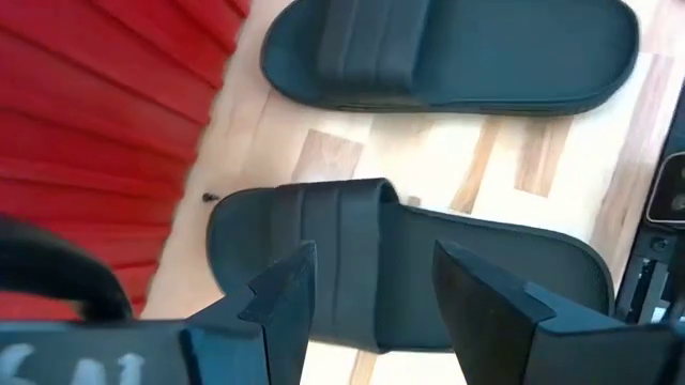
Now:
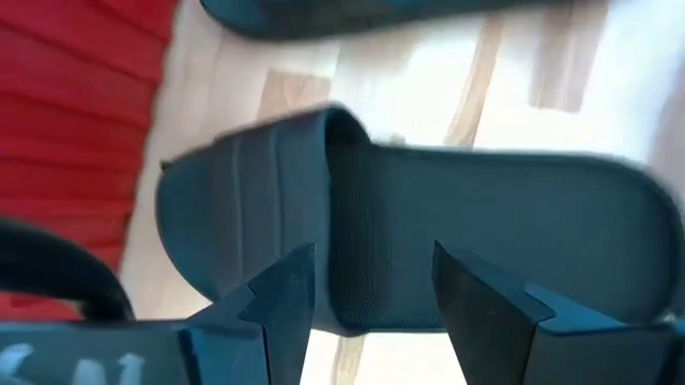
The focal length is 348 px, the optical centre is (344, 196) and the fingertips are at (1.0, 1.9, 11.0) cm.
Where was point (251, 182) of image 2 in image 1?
[311, 229]
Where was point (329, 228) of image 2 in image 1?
[377, 272]
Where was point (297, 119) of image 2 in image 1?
[354, 182]
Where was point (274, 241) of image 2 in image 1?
[331, 280]
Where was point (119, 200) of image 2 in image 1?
[157, 226]
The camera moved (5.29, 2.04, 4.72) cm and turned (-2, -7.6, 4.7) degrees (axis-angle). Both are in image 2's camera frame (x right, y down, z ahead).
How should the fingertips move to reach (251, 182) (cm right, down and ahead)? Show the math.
In image 1: (311, 229)
Lens distortion: small
Corrected for the turn = (311, 229) rotated by (2, 7.6, -4.7) degrees = (360, 217)
Disparity in x = 360 − 251 = 109 px
Pixels from centre = 360 − 344 = 16 px
Depth = (focal length × move right − pixels from centre × move ahead) / disparity = (348 × 5.29 − 16 × 4.72) / 109 = (1840.92 − 75.52) / 109 = 1765.4 / 109 = 16.2 cm
Right of the camera = (x − centre x) × depth / focal length = (251 − 344) × 16.2 / 348 = -4.3 cm
Down from the camera = (y − centre y) × depth / focal length = (182 − 196) × 16.2 / 348 = -0.7 cm
Offset = (right, down, depth) − fingertips = (-4.3, -0.7, 16.2) − (1.0, 1.9, 11.0) = (-5.3, -2.6, 5.2) cm
Is that point where the fingertips would close? no
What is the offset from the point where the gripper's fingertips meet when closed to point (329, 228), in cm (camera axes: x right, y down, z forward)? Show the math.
In image 1: (377, 272)
Lens distortion: small
Corrected for the turn = (377, 272) rotated by (2, 7.6, -4.7) degrees = (430, 256)
Disparity in x = 430 − 329 = 101 px
Pixels from centre = 430 − 344 = 86 px
Depth = (focal length × move right − pixels from centre × move ahead) / disparity = (348 × 5.29 − 86 × 4.72) / 101 = (1840.92 − 405.92) / 101 = 1435 / 101 = 14.2 cm
Right of the camera = (x − centre x) × depth / focal length = (329 − 344) × 14.2 / 348 = -0.6 cm
Down from the camera = (y − centre y) × depth / focal length = (228 − 196) × 14.2 / 348 = 1.3 cm
Offset = (right, down, depth) − fingertips = (-0.6, 1.3, 14.2) − (1.0, 1.9, 11.0) = (-1.6, -0.6, 3.2) cm
Is that point where the fingertips would close? no
